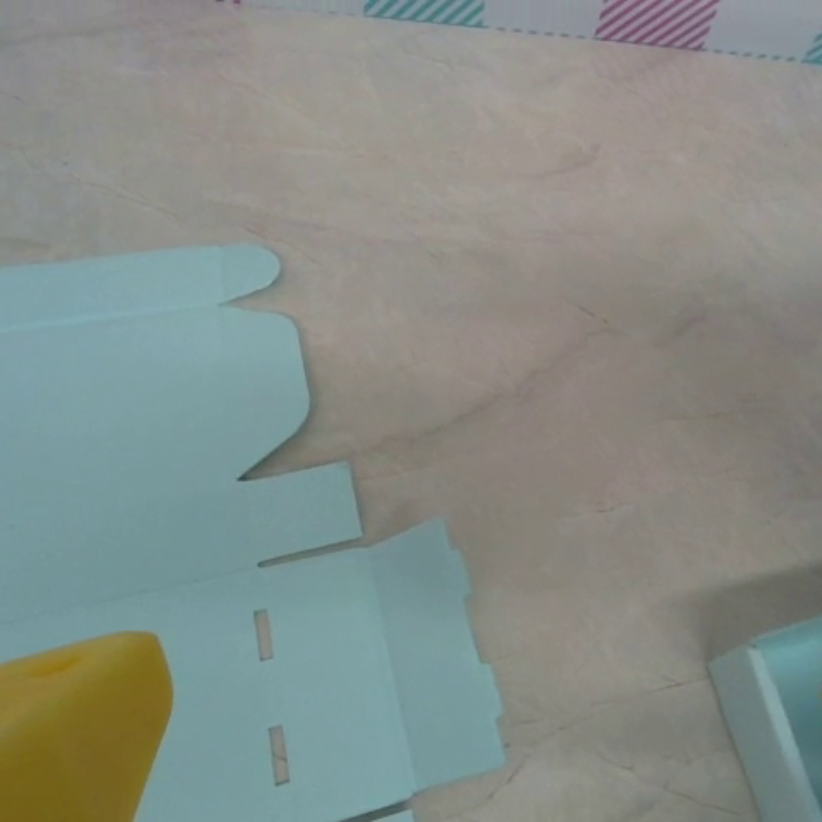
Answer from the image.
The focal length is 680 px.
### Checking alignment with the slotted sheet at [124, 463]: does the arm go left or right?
Compared with the jaws, the slotted sheet at [124, 463] is off to the left.

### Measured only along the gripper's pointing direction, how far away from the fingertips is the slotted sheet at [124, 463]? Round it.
Ignoring sideways offset, the slotted sheet at [124, 463] is ahead of the fingertips along the tool axis by 19 cm.

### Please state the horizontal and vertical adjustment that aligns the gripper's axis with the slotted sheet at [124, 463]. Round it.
To line the gripper up with the slotted sheet at [124, 463] in its own frame, it should move 16 cm left and 8 cm down.

